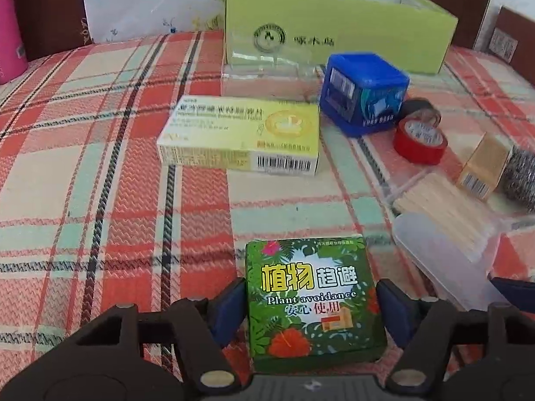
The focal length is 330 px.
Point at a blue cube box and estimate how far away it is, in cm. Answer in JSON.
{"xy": [364, 97], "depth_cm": 24.0}
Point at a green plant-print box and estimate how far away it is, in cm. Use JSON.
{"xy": [312, 298], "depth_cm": 13.4}
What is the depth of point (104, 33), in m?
0.369
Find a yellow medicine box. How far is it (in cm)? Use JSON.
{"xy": [242, 137], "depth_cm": 22.4}
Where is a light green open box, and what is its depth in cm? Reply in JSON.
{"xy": [338, 25], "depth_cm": 31.6}
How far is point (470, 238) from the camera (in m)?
0.208
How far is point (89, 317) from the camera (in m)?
0.140
